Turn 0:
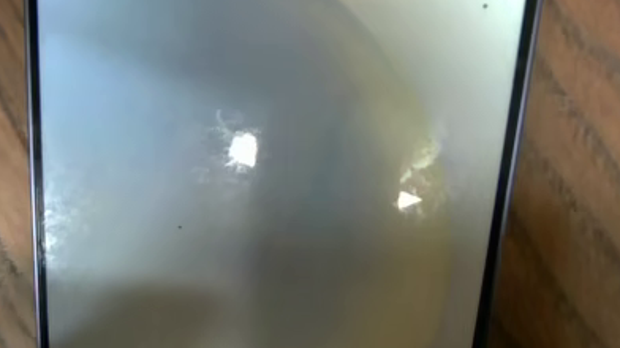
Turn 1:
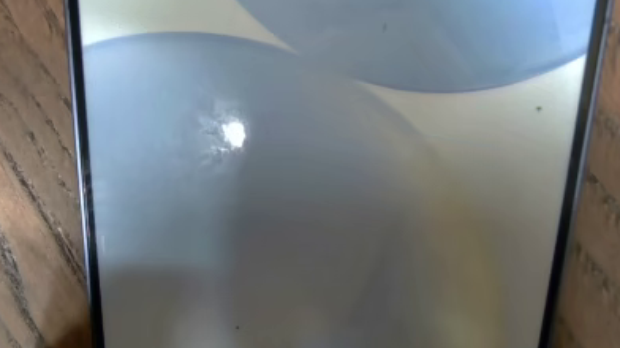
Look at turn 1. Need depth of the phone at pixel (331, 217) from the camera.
8.5 cm
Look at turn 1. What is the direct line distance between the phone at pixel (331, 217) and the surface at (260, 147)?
1.6 cm
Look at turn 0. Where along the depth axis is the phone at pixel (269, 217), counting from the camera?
8.6 cm
